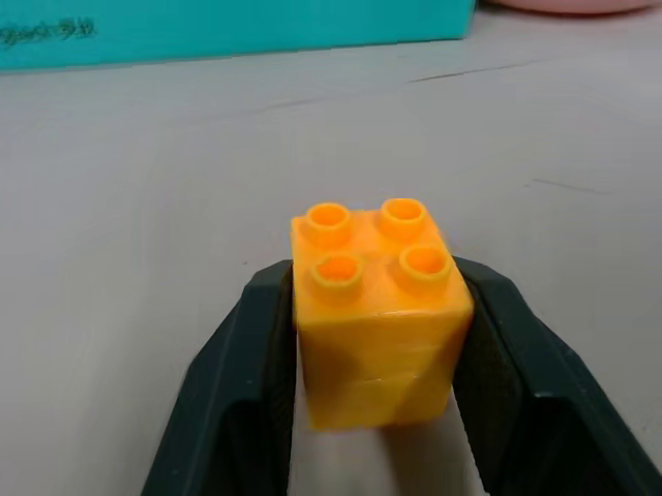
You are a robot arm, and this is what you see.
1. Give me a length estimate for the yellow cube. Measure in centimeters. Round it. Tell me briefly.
Maybe 5 cm.
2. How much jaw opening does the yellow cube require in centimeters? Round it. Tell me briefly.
3 cm, roughly.
